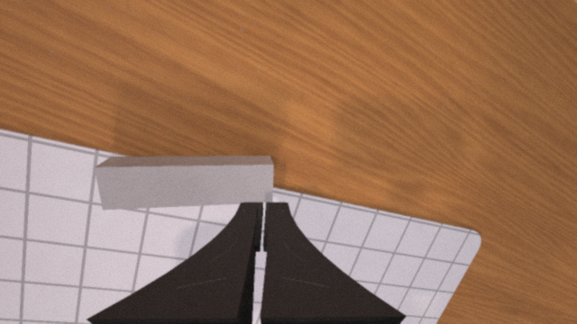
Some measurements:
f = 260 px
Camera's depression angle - 69 deg
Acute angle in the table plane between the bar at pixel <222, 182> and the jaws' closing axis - 2 deg
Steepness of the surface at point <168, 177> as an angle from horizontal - 0 deg
